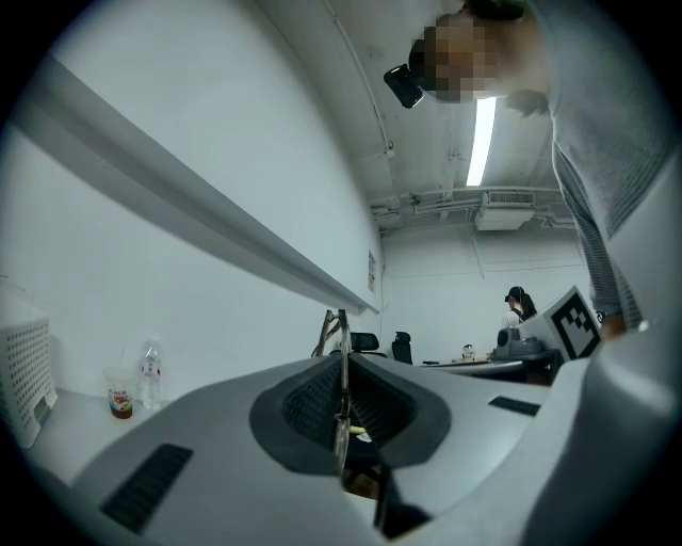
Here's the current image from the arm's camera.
1. From this vantage point, how far off is the spot at (348, 256)? Roughly is fine.
5 feet.
2. How far off is the spot at (404, 159) from whoever took this picture? Roughly is fine.
6 feet.
3. How much distance separates the camera from the spot at (310, 217)? Roughly is fine.
3 feet.
4. How far does the spot at (380, 203) lie from the point of view of this shot? Roughly is fine.
8 feet.
